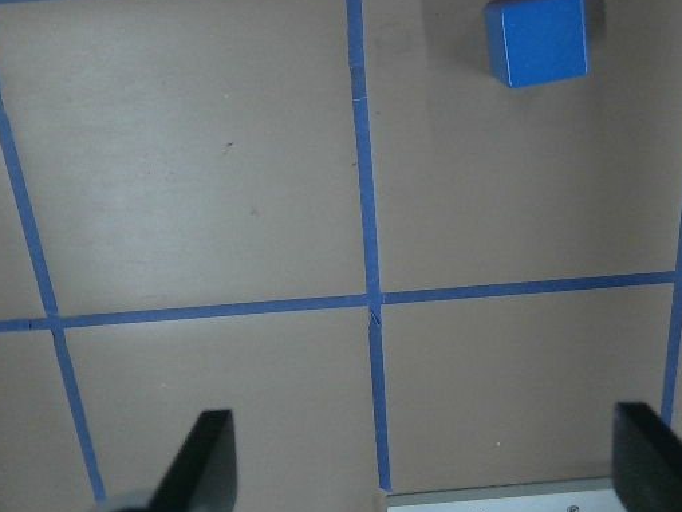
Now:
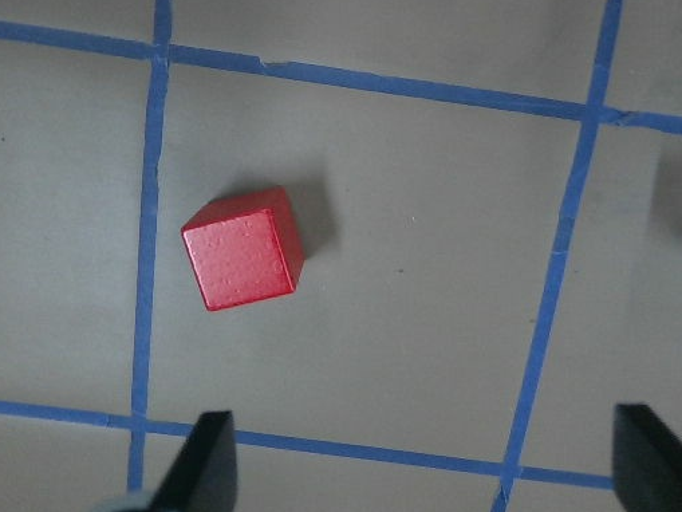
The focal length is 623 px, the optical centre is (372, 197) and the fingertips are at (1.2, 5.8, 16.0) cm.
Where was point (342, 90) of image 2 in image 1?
out of view
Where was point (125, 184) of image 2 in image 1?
out of view
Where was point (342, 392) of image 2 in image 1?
[214, 261]
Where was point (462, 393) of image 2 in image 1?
[315, 240]
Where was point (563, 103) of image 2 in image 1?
out of view
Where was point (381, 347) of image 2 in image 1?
[234, 216]
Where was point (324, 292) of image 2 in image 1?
[173, 177]
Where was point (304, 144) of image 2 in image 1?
[117, 51]
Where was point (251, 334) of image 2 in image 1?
[124, 226]
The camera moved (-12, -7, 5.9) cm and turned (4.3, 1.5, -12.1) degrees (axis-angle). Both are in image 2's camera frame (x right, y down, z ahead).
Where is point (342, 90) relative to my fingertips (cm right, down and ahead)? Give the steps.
In image 1: out of view, so can't triangulate
Estimated depth ≈ 34.7 cm
Right of the camera = (x - centre x) · depth / focal length = (342 - 372) · 34.7 / 623 = -1.7 cm
Down from the camera = (y - centre y) · depth / focal length = (90 - 197) · 34.7 / 623 = -6.0 cm
From the fingertips = (right, down, depth) - fingertips = (-1.7, -6.0, 34.7) - (1.2, 5.8, 16.0) = (-2.9, -11.8, 18.7) cm
Is that point where the fingertips would close? no
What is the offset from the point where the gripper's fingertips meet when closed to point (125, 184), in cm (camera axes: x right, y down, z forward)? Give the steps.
In image 1: out of view, so can't triangulate
Estimated depth ≈ 36.0 cm
Right of the camera = (x - centre x) · depth / focal length = (125 - 372) · 36.0 / 623 = -14.3 cm
Down from the camera = (y - centre y) · depth / focal length = (184 - 197) · 36.0 / 623 = -0.8 cm
From the fingertips = (right, down, depth) - fingertips = (-14.3, -0.8, 36.0) - (1.2, 5.8, 16.0) = (-15.5, -6.6, 20.0) cm
Is that point where the fingertips would close? no
